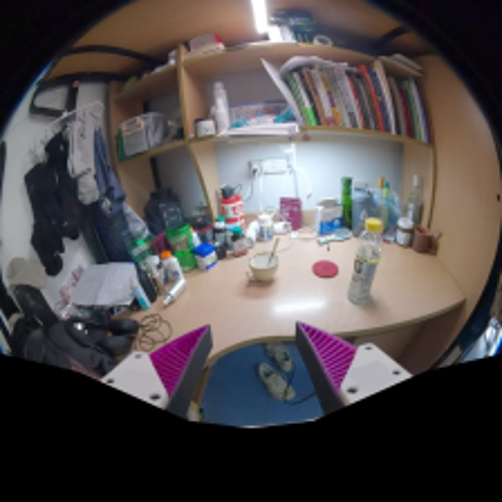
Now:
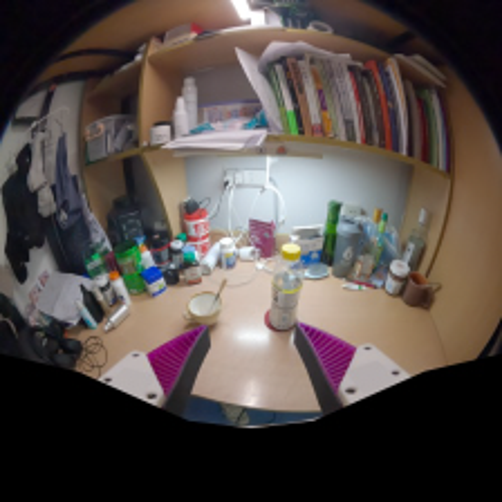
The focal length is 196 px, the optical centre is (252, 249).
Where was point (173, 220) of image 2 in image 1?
[213, 204]
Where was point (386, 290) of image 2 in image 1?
[398, 242]
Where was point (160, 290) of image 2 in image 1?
[212, 263]
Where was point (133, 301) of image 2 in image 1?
[186, 277]
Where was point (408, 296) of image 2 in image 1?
[417, 245]
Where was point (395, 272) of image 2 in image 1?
[403, 226]
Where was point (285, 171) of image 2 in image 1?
[301, 158]
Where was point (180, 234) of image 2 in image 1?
[219, 217]
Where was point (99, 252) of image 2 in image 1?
[142, 238]
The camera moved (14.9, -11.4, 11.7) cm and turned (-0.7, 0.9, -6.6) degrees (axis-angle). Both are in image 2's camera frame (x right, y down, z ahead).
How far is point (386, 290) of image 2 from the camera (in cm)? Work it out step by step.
Same point in image 1: (398, 242)
Lens distortion: too large to triangulate
Estimated depth ~ 58.8 cm
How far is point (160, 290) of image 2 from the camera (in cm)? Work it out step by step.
Same point in image 1: (212, 263)
Lens distortion: too large to triangulate
Estimated depth ~ 60.7 cm
